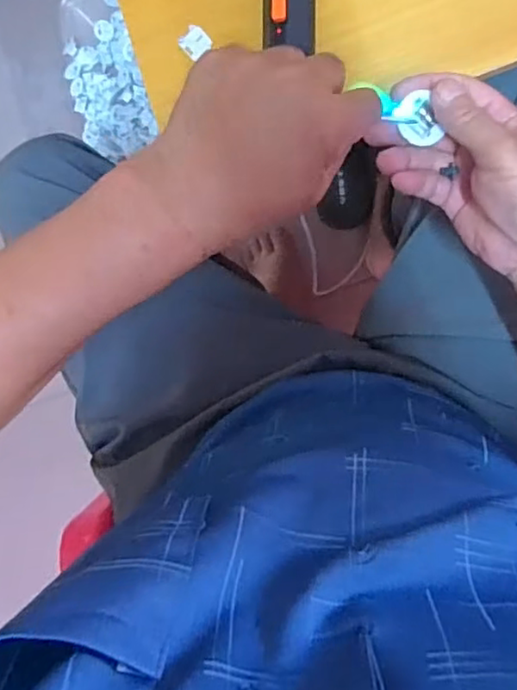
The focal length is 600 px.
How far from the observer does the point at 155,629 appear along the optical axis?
9.71 inches

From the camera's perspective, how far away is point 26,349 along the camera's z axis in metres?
0.289

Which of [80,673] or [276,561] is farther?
[276,561]

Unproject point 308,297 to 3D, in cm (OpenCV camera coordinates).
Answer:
(7.1, -7.0, 85.2)

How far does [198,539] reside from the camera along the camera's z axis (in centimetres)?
28.5

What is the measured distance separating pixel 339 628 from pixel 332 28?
1.156ft

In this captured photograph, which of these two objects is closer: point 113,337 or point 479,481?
point 479,481

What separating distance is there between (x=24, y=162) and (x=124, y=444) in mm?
264

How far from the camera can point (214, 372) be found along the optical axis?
52.3 cm

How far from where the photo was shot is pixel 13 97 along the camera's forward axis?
3.193ft

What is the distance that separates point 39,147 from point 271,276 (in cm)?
41.6

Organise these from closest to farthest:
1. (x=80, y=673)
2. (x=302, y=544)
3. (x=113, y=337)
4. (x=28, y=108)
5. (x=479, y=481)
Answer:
(x=80, y=673) < (x=302, y=544) < (x=479, y=481) < (x=113, y=337) < (x=28, y=108)

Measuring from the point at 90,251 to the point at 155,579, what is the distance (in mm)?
140

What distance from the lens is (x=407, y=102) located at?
0.346 metres

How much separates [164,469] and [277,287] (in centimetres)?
43.7

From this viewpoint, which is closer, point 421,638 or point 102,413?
point 421,638

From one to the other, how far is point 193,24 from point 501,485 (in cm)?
36.8

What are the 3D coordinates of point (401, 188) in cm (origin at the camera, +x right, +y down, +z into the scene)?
(8.9, -9.8, 36.0)

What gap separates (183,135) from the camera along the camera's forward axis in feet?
0.895

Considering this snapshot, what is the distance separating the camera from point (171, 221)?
10.78 inches

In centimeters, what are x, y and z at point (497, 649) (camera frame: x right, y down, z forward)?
(9.0, 11.2, 24.3)

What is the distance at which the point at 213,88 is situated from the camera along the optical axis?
0.874 ft

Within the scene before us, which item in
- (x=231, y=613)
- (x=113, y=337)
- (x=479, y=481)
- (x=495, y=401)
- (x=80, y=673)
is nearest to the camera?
(x=80, y=673)
